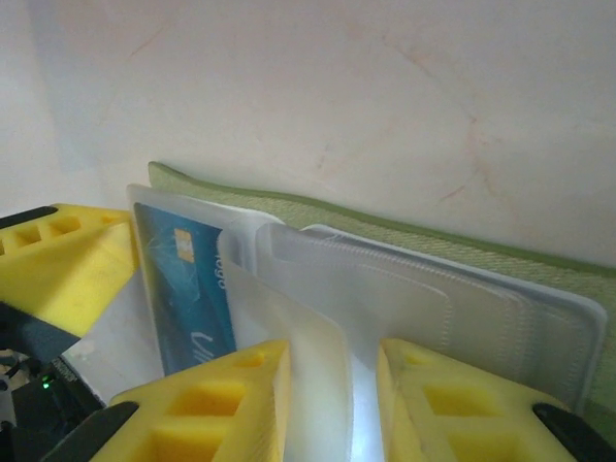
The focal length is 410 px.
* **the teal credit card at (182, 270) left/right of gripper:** left
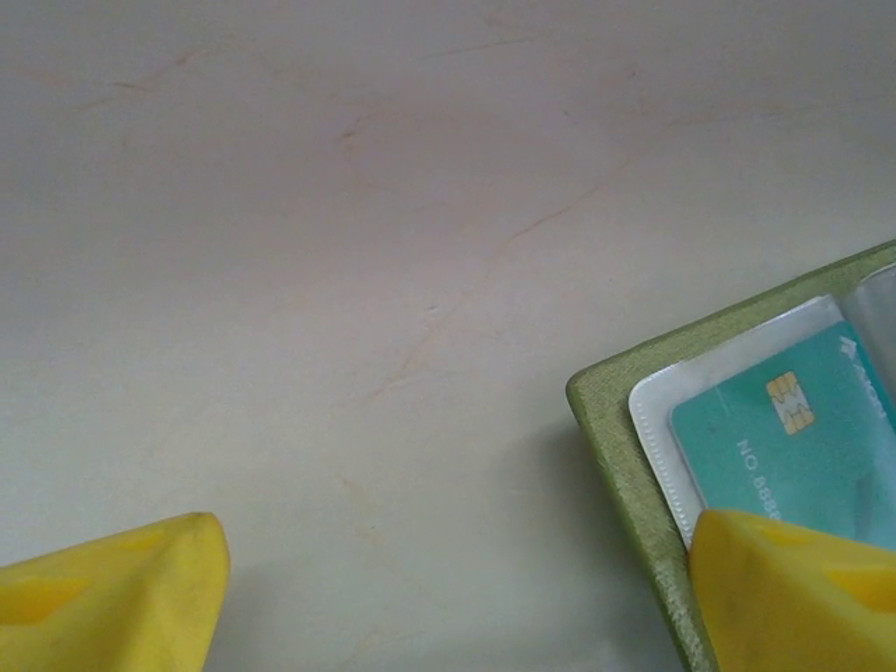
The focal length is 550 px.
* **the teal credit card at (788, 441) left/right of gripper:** right
